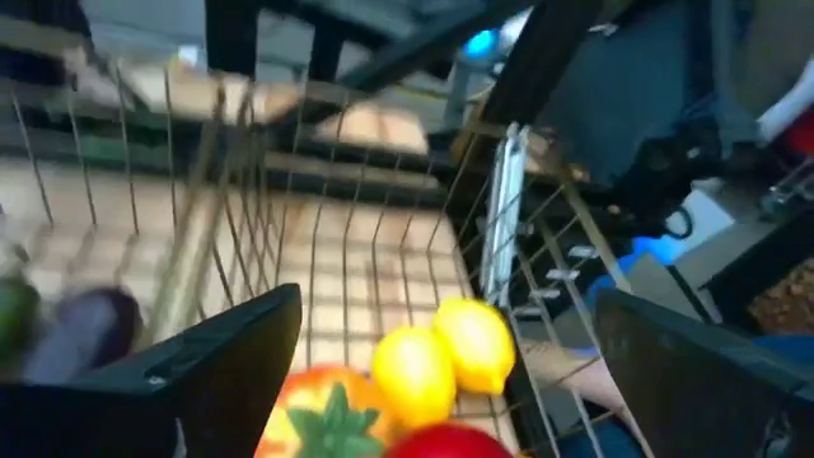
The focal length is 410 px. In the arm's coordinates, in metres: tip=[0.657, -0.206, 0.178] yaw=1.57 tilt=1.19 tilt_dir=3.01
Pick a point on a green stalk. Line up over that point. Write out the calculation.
Green stalk: pixel (324, 414)
Going straight down, the gripper lands at: (358, 450)
Error right in the picture ≈ -0.017 m
Error up in the picture ≈ 0.013 m
Picture right, in the arm's axes = (cos(yaw), sin(yaw)) = (cos(1.57), sin(1.57)) = (0.001, 1.000)
Picture up, in the arm's axes = (-sin(yaw), cos(yaw)) = (-1.000, 0.001)
Move = error right × picture right + error up × picture up = -0.017 × (0.001, 1.000) + 0.013 × (-1.000, 0.001) = (-0.013, -0.017) m
Goal = tip + move = (0.657, -0.206) + (-0.013, -0.017) = (0.644, -0.223) m
Distance to move = √((-0.013)² + (-0.017)²) = 0.021 m
Lined up already (within 0.02 m)? 0.021 ≥ 0.02, so no
